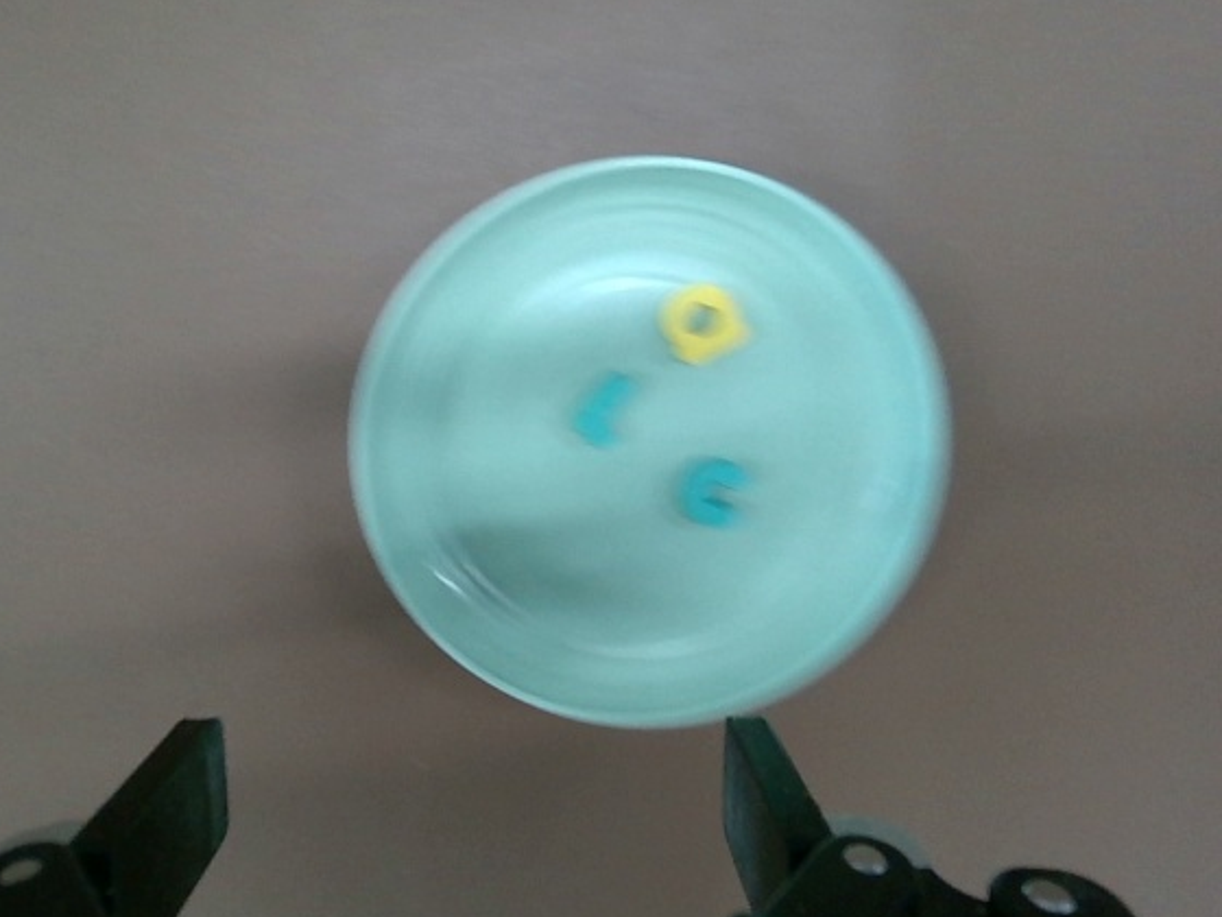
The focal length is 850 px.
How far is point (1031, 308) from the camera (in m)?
0.298
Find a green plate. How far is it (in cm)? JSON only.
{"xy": [651, 418], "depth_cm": 30.0}
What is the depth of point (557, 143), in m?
0.289
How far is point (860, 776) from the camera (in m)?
0.336
